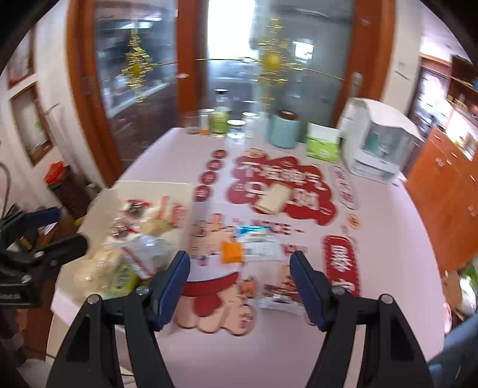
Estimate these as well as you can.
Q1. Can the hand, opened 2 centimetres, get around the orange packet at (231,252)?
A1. No.

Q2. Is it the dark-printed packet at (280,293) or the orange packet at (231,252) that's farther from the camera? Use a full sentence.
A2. Given the dark-printed packet at (280,293) and the orange packet at (231,252), the farther one from the lens is the orange packet.

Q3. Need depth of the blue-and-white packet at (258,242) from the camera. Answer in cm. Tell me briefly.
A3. The blue-and-white packet at (258,242) sits 37.4 centimetres from the camera.

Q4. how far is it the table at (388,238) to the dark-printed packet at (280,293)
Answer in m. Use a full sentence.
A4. distance from the table at (388,238) to the dark-printed packet at (280,293) is roughly 0.388 metres

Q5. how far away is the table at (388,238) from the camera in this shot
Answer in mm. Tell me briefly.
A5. The table at (388,238) is at a depth of 407 millimetres.

